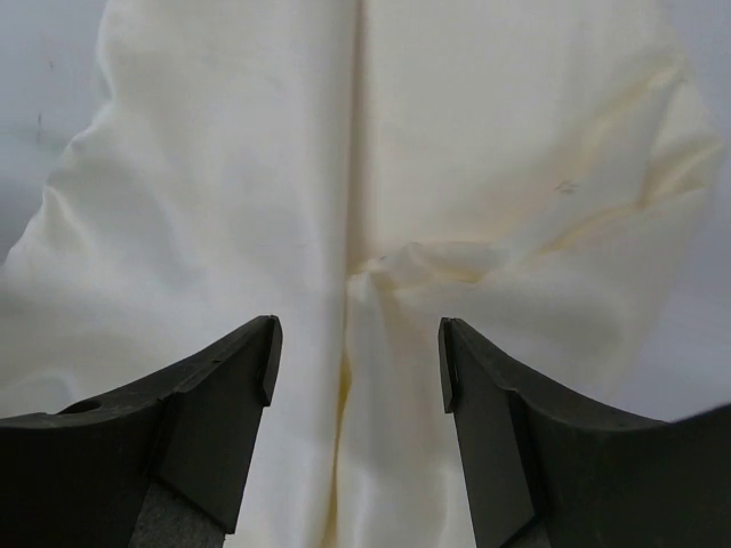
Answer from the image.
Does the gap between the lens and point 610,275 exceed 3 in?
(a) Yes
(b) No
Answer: (a) Yes
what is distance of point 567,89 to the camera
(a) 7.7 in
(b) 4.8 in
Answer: (a) 7.7 in
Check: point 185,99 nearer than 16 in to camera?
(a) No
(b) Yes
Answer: (b) Yes
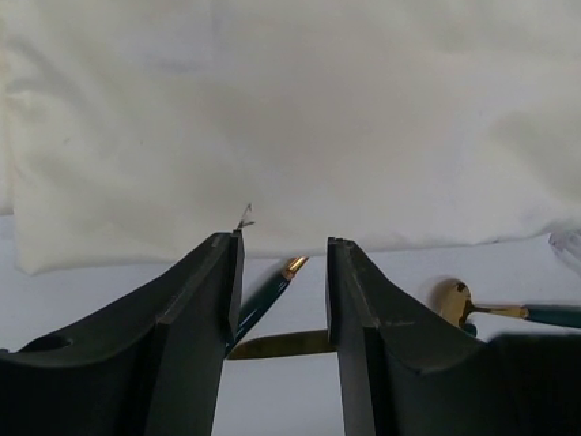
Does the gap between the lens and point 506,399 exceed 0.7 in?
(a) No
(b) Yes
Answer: (b) Yes
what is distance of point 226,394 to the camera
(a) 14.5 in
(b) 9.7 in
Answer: (a) 14.5 in
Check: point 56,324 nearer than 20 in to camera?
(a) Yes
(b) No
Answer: (a) Yes
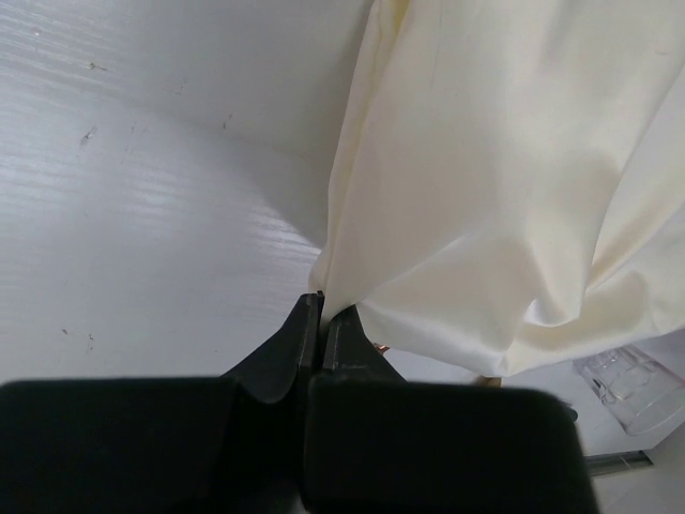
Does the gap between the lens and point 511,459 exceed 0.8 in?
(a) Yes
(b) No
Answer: (a) Yes
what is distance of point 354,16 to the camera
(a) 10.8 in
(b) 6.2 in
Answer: (b) 6.2 in
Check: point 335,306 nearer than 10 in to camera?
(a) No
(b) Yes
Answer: (b) Yes
